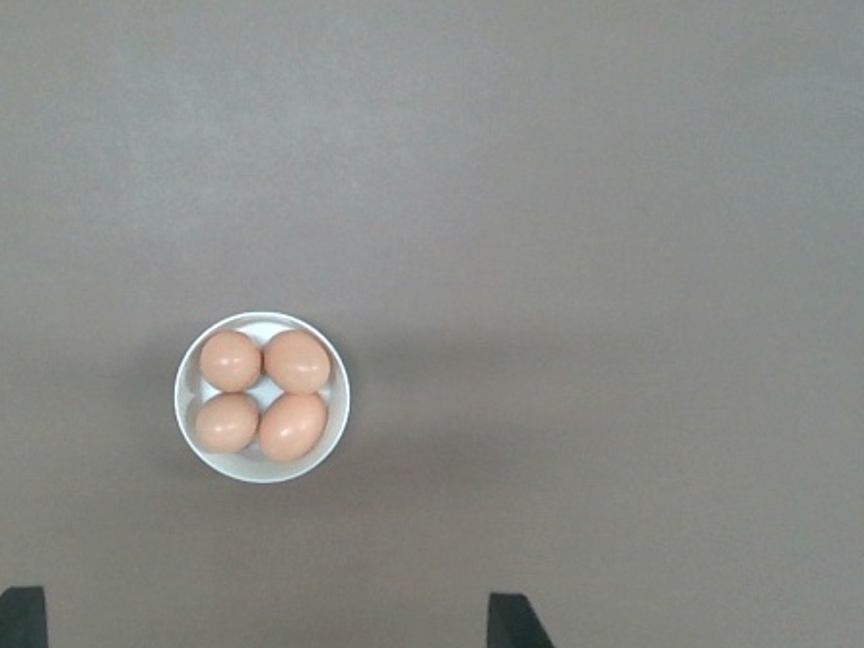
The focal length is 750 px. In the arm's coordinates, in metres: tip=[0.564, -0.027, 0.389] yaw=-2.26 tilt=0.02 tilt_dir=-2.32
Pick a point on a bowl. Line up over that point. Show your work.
Bowl: at (185, 404)
Where the gripper would land: (293, 367)
Gap right in the image ≈ -0.076 m
Gap up in the image ≈ -0.027 m
Image right, in the arm's axes = (cos(yaw), sin(yaw)) = (cos(-2.26), sin(-2.26)) = (-0.636, -0.772)
Image up, in the arm's axes = (-sin(yaw), cos(yaw)) = (0.772, -0.636)
Move = gap right × image right + gap up × image up = -0.076 × (-0.636, -0.772) + (-0.027) × (0.772, -0.636) = (0.027, 0.076) m
Target = tip + move = (0.564, -0.027) + (0.027, 0.076) = (0.591, 0.049) m
Length of the move = √(0.027² + 0.076²) = 0.081 m
Lined up before moving (within 0.02 m)? 0.081 ≥ 0.02, so no
